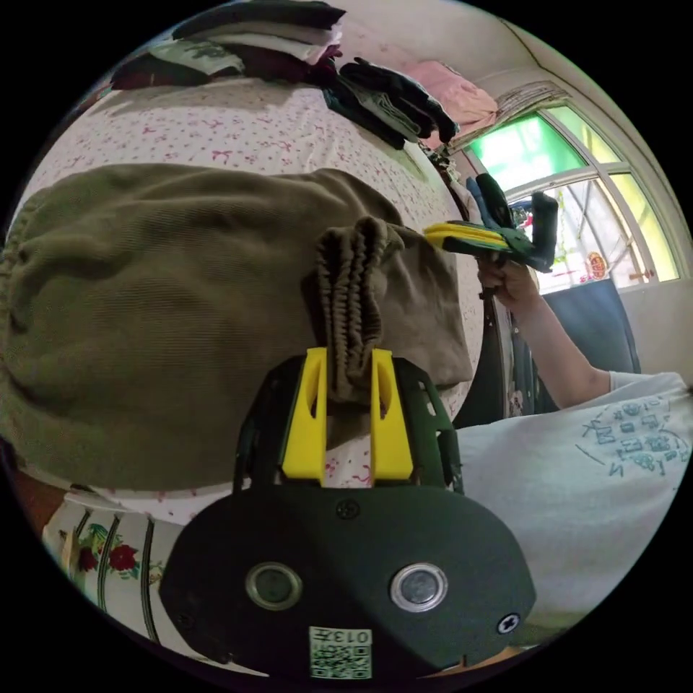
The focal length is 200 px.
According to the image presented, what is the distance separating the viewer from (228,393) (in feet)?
0.398

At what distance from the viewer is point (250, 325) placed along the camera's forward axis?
13.5 cm

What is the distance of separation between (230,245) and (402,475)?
176 millimetres

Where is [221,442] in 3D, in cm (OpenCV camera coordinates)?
(-8.8, 6.2, 11.6)

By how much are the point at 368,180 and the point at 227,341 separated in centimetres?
35.3

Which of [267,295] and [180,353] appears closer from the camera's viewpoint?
[180,353]

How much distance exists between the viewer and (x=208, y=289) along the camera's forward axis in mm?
116

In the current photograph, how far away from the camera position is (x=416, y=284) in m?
0.259

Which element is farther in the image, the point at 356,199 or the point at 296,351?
the point at 356,199

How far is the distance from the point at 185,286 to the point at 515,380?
108.2 cm

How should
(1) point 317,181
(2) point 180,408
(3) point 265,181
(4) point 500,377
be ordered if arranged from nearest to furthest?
1. (2) point 180,408
2. (3) point 265,181
3. (1) point 317,181
4. (4) point 500,377

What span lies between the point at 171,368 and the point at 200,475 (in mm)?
79

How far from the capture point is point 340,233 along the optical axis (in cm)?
14.5

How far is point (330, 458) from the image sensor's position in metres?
0.180

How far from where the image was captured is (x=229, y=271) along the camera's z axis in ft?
0.413

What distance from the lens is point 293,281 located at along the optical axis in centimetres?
15.6

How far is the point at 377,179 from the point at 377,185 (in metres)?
0.023

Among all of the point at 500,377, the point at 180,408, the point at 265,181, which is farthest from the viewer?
the point at 500,377

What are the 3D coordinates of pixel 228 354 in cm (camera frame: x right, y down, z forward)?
(-8.2, 0.1, 12.4)

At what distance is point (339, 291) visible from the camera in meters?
0.149

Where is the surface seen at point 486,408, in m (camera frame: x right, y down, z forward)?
(0.515, 0.211, 0.643)

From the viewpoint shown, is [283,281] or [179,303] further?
[283,281]
